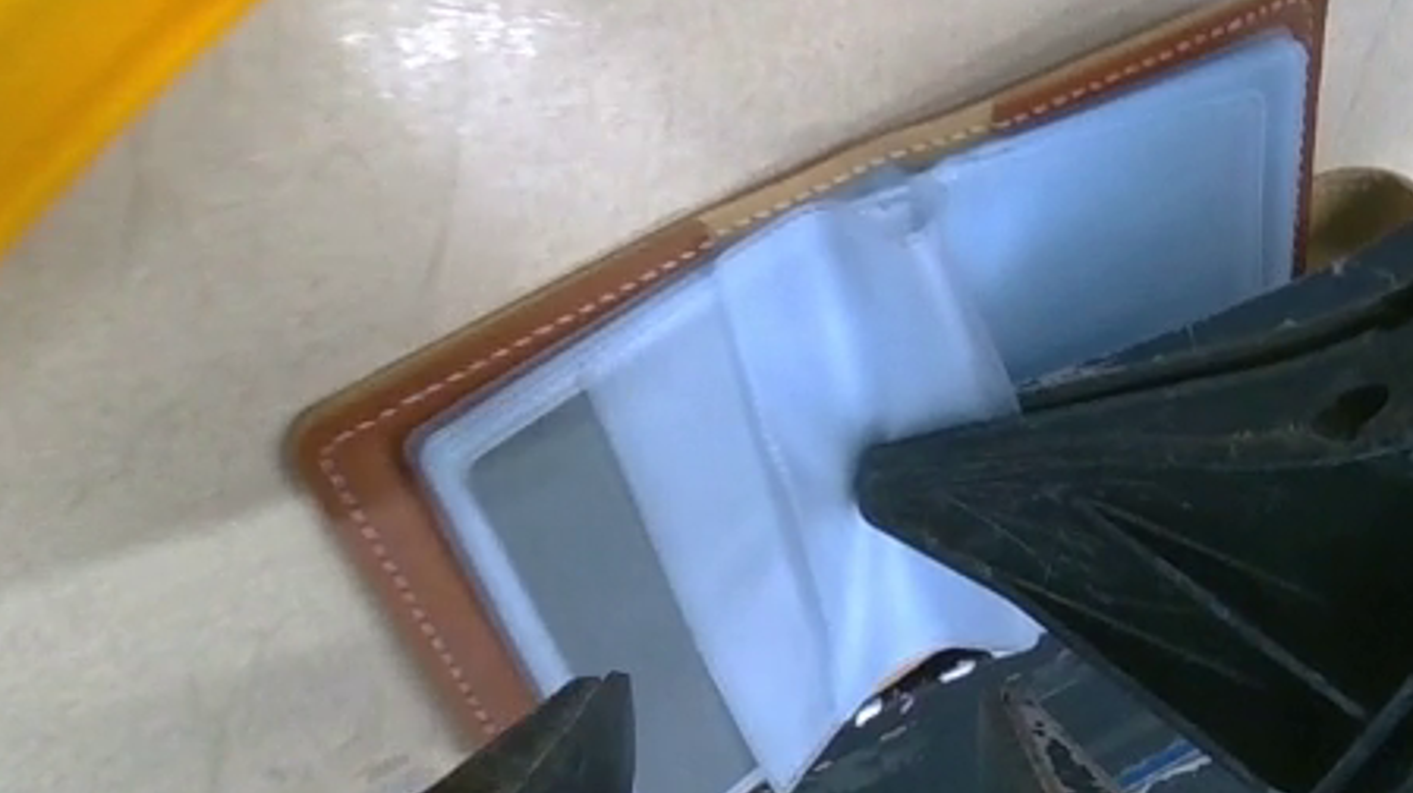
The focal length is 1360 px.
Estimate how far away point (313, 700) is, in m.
0.18
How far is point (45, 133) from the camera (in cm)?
9.4
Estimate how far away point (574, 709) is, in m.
0.13
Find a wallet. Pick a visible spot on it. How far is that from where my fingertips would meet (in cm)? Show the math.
Where the fingertips would meet: pixel (801, 710), depth ≈ 14.8 cm
Wallet: pixel (580, 476), depth ≈ 17.6 cm
Ahead = object depth - fingertip depth = 17.6 - 14.8 = 2.8 cm
Right of the fingertips ≈ -3.0 cm
Down from the fingertips ≈ -2.6 cm
Distance = √(ahead² + right² + down²) = √(2.8² + (-3.0)² + (-2.6)²) = 4.9 cm
